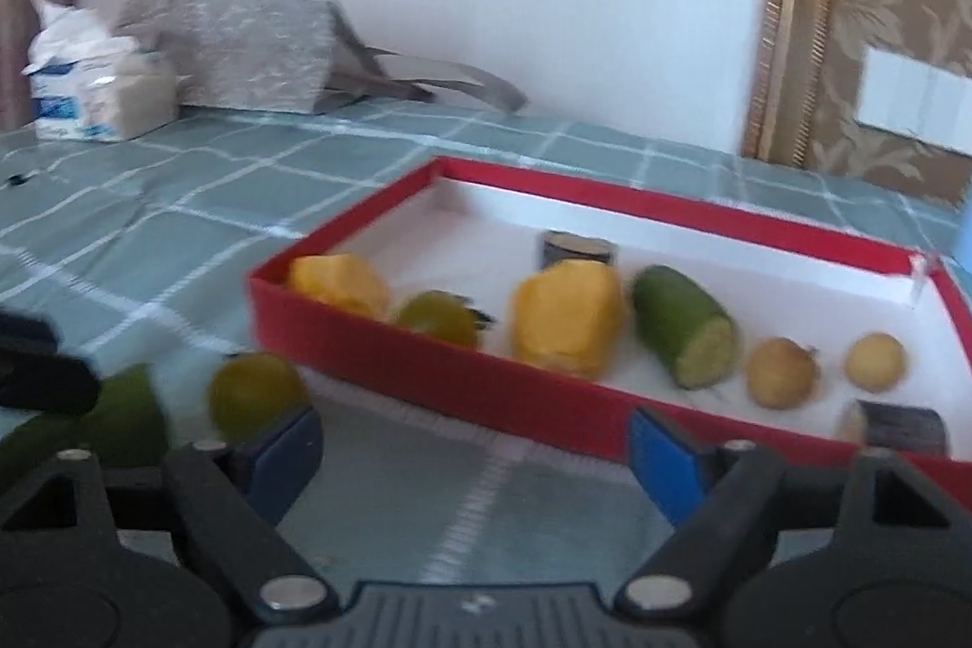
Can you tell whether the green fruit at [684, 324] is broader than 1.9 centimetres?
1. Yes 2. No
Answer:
1
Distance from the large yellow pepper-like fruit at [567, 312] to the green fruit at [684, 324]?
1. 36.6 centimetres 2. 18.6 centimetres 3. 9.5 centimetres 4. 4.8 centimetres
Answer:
4
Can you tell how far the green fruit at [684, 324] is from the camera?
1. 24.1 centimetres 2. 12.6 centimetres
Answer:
1
